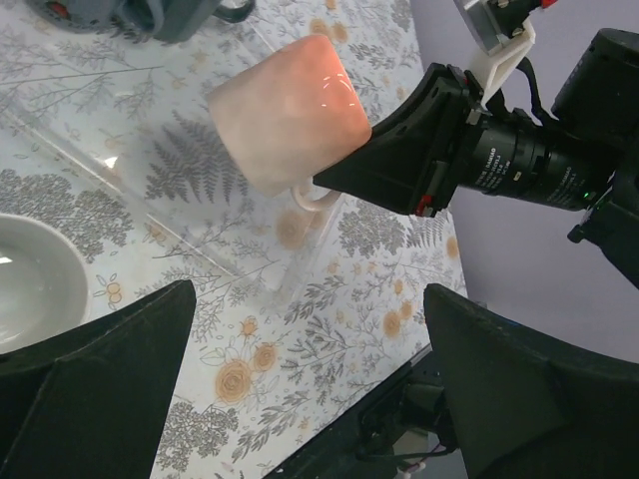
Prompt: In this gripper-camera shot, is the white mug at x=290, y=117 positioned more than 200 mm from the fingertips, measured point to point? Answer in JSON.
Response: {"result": false}

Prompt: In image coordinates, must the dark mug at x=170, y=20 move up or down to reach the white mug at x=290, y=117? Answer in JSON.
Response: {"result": "down"}

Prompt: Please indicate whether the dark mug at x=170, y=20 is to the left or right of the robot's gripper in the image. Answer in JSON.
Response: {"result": "left"}

